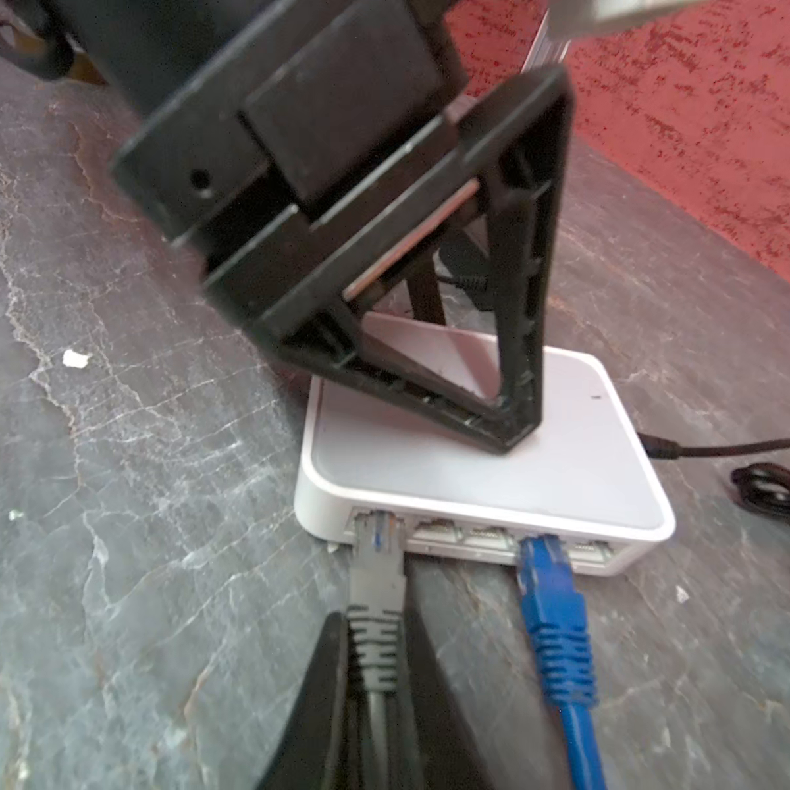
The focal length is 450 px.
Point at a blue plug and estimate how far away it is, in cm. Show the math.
Position in the image: (553, 588)
Opposite edges: (536, 668), (593, 660)
Apparent size = √((593 − 536)² + (668 − 660)²) = 58 px
True size ≈ 1.4 cm
Distance = focal length × true size ÷ apparent size = 450 × 1.4 ÷ 58 = 10.9 cm
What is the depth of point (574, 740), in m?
0.101
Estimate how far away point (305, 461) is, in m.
0.113
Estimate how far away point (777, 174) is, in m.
0.454
